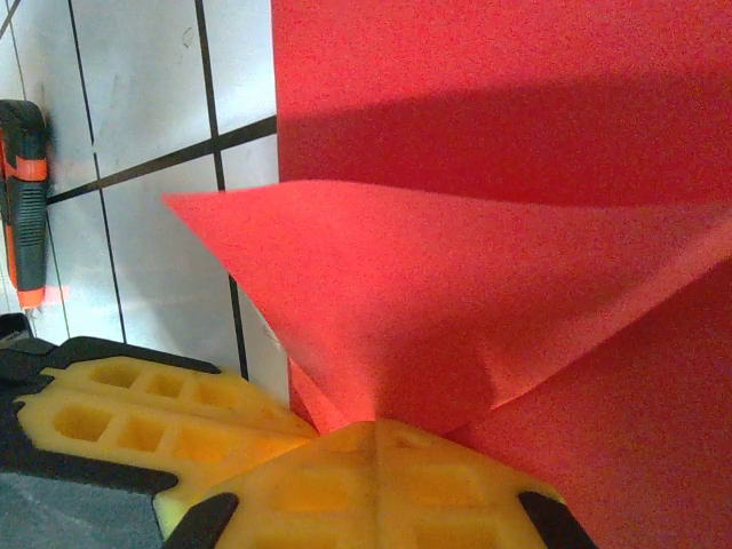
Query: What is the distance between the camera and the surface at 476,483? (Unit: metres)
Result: 0.066 metres
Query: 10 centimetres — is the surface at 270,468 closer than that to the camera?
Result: yes
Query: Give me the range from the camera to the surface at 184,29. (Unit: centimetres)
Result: 12.4 centimetres
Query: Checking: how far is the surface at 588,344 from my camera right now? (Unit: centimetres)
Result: 6.2 centimetres
